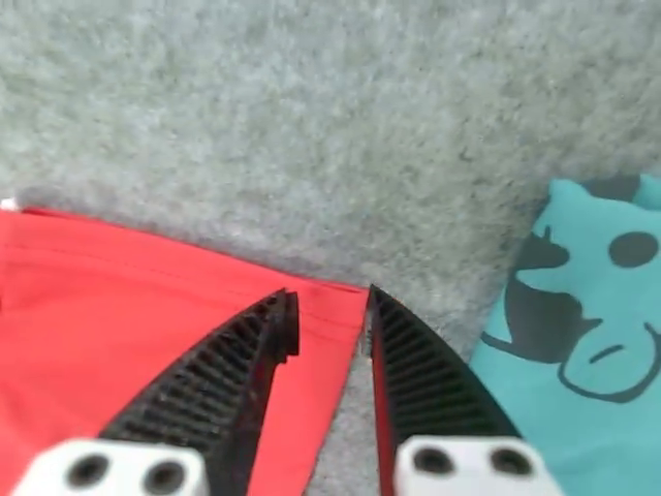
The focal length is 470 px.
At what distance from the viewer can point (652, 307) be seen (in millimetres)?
119

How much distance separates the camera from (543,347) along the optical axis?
0.411 ft

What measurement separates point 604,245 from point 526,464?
60mm

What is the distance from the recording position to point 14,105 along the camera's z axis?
0.122m

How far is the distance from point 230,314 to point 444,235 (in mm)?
67

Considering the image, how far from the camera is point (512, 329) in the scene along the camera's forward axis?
0.127m

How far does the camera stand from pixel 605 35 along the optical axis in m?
0.111

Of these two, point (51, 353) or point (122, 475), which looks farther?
point (51, 353)

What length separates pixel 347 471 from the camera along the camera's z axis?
6.54 inches

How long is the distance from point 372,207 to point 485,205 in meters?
0.031

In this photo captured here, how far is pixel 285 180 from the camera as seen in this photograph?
12.7 centimetres

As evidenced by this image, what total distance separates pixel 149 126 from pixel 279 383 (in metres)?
0.086

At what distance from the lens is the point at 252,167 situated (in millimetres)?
126

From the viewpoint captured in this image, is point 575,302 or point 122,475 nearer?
point 122,475

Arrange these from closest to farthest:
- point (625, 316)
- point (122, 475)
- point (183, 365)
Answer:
point (122, 475) < point (183, 365) < point (625, 316)

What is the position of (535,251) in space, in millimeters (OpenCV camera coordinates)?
(54, 2, 120)

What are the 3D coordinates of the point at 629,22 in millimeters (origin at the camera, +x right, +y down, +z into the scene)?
(72, -52, 110)

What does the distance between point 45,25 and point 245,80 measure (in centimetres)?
5.0

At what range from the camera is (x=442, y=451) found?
0.077 meters

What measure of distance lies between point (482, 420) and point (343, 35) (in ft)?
0.295

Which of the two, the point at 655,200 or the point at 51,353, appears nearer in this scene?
the point at 655,200

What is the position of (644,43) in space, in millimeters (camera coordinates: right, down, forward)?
(76, -47, 112)

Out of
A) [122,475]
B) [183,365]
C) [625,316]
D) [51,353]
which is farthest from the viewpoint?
[51,353]
